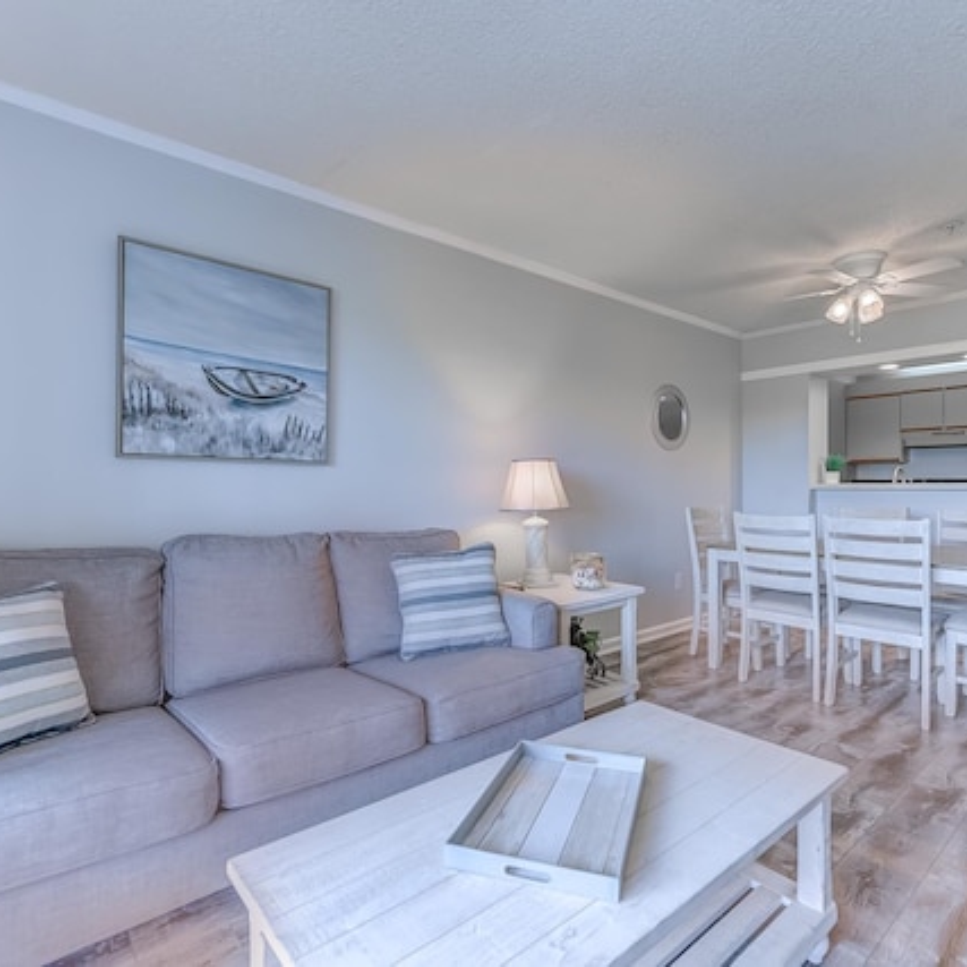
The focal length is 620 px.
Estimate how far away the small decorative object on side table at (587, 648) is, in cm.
306.1
